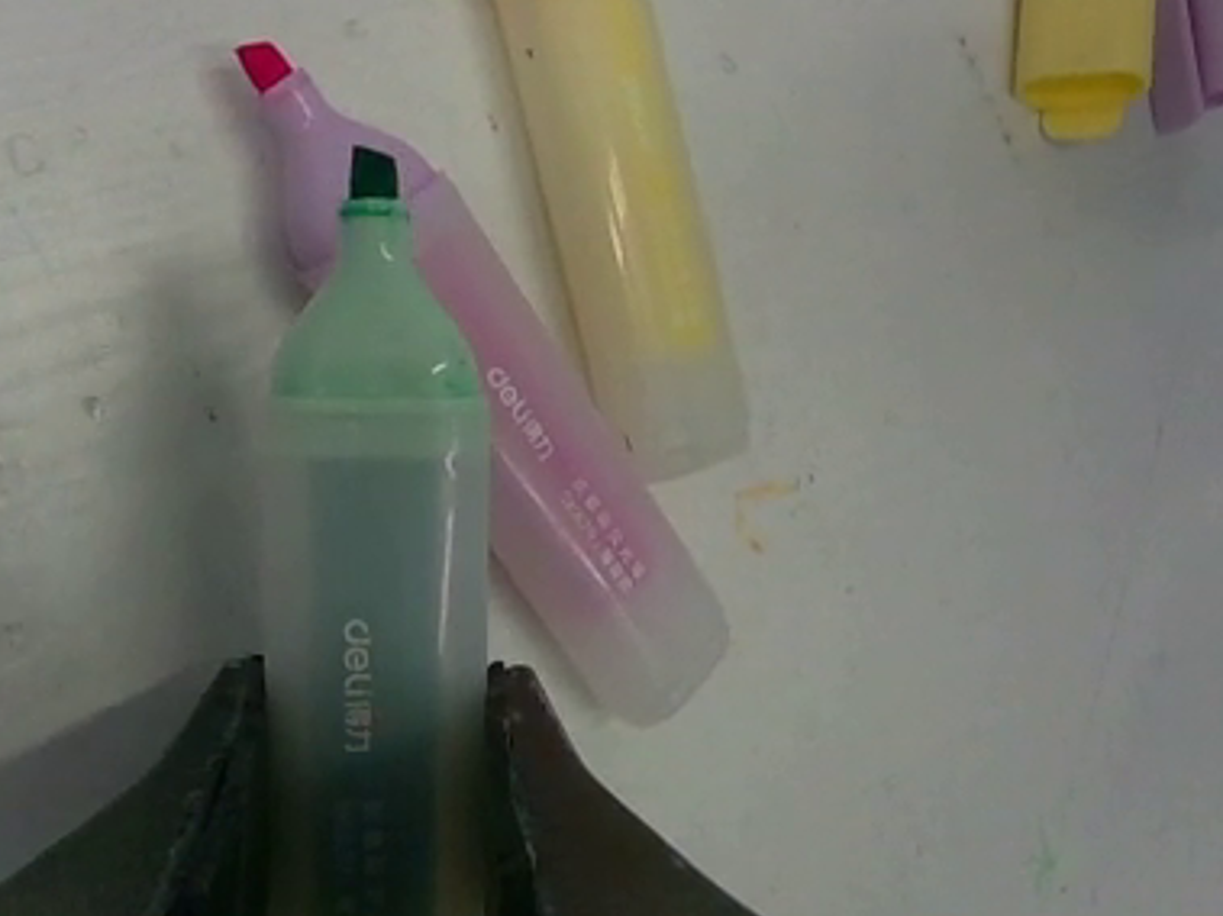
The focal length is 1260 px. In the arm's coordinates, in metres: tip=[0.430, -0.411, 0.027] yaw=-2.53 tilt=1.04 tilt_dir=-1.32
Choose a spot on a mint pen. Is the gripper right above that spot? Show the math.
Mint pen: at (372, 507)
Going straight down, the gripper lands at: (354, 684)
Gap right in the image ≈ -0.015 m
Gap up in the image ≈ 0.020 m
Image right, in the arm's axes = (cos(yaw), sin(yaw)) = (cos(-2.53), sin(-2.53)) = (-0.819, -0.574)
Image up, in the arm's axes = (-sin(yaw), cos(yaw)) = (0.574, -0.819)
Move = gap right × image right + gap up × image up = -0.015 × (-0.819, -0.574) + 0.020 × (0.574, -0.819) = (0.024, -0.008) m
Target = tip + move = (0.430, -0.411) + (0.024, -0.008) = (0.454, -0.419) m
Distance to move = √(0.024² + (-0.008)²) = 0.025 m
Lined up (within 0.02 m)? 0.025 ≥ 0.02, so no
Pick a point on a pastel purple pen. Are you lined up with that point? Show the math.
Pastel purple pen: at (537, 488)
Going straight down, the gripper lands at: (354, 684)
Gap right in the image ≈ 0.019 m
Gap up in the image ≈ 0.026 m
Image right, in the arm's axes = (cos(yaw), sin(yaw)) = (cos(-2.53), sin(-2.53)) = (-0.819, -0.574)
Image up, in the arm's axes = (-sin(yaw), cos(yaw)) = (0.574, -0.819)
Move = gap right × image right + gap up × image up = 0.019 × (-0.819, -0.574) + 0.026 × (0.574, -0.819) = (-0.001, -0.032) m
Target = tip + move = (0.430, -0.411) + (-0.001, -0.032) = (0.429, -0.443) m
Distance to move = √((-0.001)² + (-0.032)²) = 0.032 m
Lined up (within 0.02 m)? 0.032 ≥ 0.02, so no
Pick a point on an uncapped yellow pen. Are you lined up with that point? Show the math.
Uncapped yellow pen: at (617, 182)
Going straight down, the gripper lands at: (354, 684)
Gap right in the image ≈ 0.032 m
Gap up in the image ≈ 0.069 m
Image right, in the arm's axes = (cos(yaw), sin(yaw)) = (cos(-2.53), sin(-2.53)) = (-0.819, -0.574)
Image up, in the arm's axes = (-sin(yaw), cos(yaw)) = (0.574, -0.819)
Move = gap right × image right + gap up × image up = 0.032 × (-0.819, -0.574) + 0.069 × (0.574, -0.819) = (0.013, -0.075) m
Target = tip + move = (0.430, -0.411) + (0.013, -0.075) = (0.443, -0.486) m
Distance to move = √(0.013² + (-0.075)²) = 0.076 m
Lined up (within 0.02 m)? 0.076 ≥ 0.02, so no
